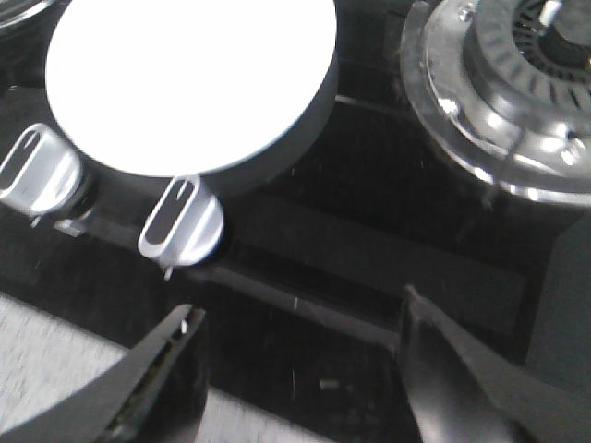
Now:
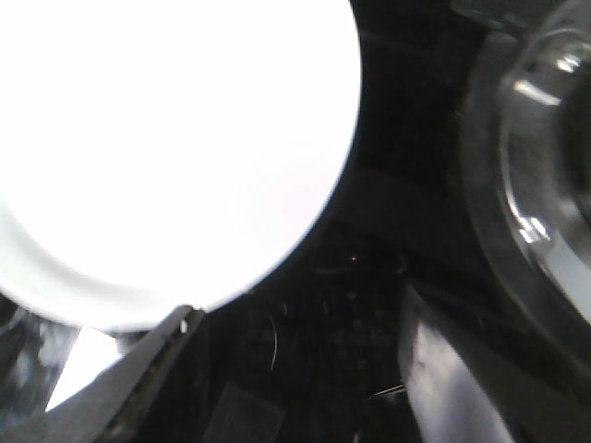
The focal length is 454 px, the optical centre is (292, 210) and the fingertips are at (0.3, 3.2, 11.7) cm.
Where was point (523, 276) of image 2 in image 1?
[443, 126]
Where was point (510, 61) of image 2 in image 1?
[426, 16]
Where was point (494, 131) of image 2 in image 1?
[420, 52]
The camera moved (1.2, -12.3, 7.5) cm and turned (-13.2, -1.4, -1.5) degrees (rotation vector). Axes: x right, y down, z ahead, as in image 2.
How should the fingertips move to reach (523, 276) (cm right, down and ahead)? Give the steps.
Same point in image 1: (443, 126)
Lens distortion: small
Without the rotation = (443, 126) rotated by (13.2, 1.4, 1.5) degrees = (471, 14)
Shift in y = 14 - 276 = -262 px
Pixels from centre = 14 - 210 = -196 px
Depth = (focal length × move down - pixels from centre × move ahead) / shift = (454 × (-12.3) - (-196) × 7.5) / (-262) = (-5584.2 - (-1470)) / (-262) = -4114.2 / (-262) = 15.7 cm
Right of the camera = (x - centre x) × depth / focal length = (523 - 292) × 15.7 / 454 = 8.0 cm
Down from the camera = (y - centre y) × depth / focal length = (276 - 210) × 15.7 / 454 = 2.3 cm
Offset = (right, down, depth) - fingertips = (8.0, 2.3, 15.7) - (0.3, 3.2, 11.7) = (7.7, -0.9, 4.0) cm
Between the fingers? no
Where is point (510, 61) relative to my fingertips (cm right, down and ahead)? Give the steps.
Same point in image 1: (426, 16)
Lens distortion: small
Without the rotation = (426, 16) rotated by (13.2, 1.4, 1.5) degrees = (465, -122)
Shift in y = -122 - 61 = -183 px
Pixels from centre = -122 - 210 = -332 px
Depth = (focal length × move down - pixels from centre × move ahead) / shift = (454 × (-12.3) - (-332) × 7.5) / (-183) = (-5584.2 - (-2490)) / (-183) = -3094.2 / (-183) = 16.9 cm
Right of the camera = (x - centre x) × depth / focal length = (510 - 292) × 16.9 / 454 = 8.1 cm
Down from the camera = (y - centre y) × depth / focal length = (61 - 210) × 16.9 / 454 = -5.5 cm
Offset = (right, down, depth) - fingertips = (8.1, -5.5, 16.9) - (0.3, 3.2, 11.7) = (7.8, -8.7, 5.2) cm
Between the fingers? no
